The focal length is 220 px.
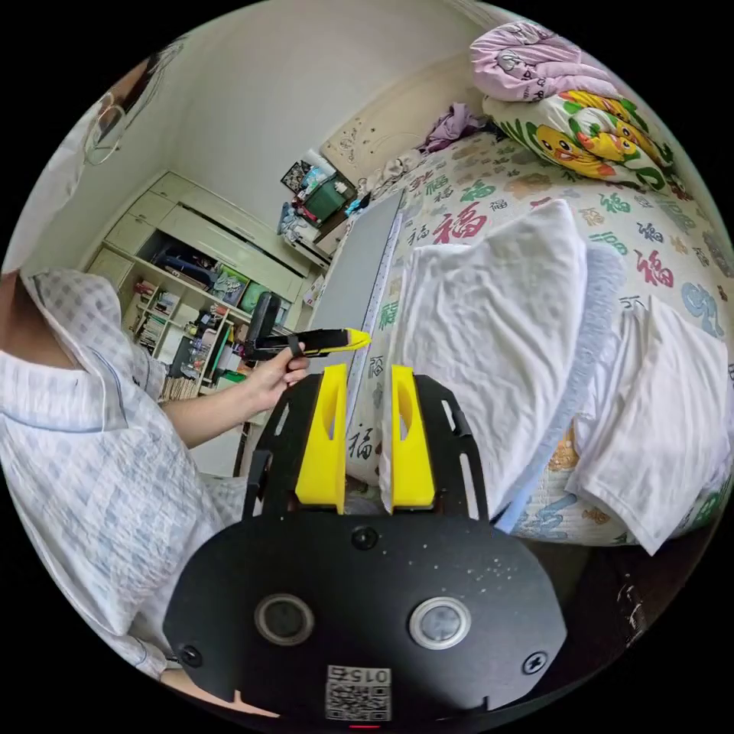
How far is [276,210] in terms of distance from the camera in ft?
9.418

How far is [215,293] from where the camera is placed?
281.4 cm

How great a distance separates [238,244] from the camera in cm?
288.6

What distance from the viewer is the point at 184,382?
97.21 inches

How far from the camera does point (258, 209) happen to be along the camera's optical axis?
283.6 centimetres

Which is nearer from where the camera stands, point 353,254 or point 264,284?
point 353,254

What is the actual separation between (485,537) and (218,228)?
4.415 metres

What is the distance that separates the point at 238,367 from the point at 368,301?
10.229 feet

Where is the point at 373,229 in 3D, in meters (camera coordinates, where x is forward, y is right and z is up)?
(1.450, 0.031, 1.118)

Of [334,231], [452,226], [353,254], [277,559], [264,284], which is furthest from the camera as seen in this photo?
[264,284]

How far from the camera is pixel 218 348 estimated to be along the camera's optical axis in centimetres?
285.0

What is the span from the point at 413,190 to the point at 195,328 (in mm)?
3680

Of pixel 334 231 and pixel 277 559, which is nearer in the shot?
pixel 277 559

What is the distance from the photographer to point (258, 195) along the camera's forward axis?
8.349 feet

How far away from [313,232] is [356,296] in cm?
231.0

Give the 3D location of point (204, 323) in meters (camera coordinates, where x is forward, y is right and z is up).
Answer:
(2.904, -2.717, 0.858)

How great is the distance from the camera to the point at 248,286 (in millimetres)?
3140

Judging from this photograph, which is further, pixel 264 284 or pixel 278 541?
pixel 264 284

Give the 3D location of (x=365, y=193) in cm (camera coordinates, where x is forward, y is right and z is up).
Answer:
(186.6, -4.7, 197.8)

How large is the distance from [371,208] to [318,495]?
2344mm

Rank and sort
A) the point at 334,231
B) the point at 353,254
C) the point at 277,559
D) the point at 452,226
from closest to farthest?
the point at 277,559 < the point at 452,226 < the point at 353,254 < the point at 334,231

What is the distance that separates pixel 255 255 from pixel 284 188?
4.057 feet

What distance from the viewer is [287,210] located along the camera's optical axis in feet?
7.983
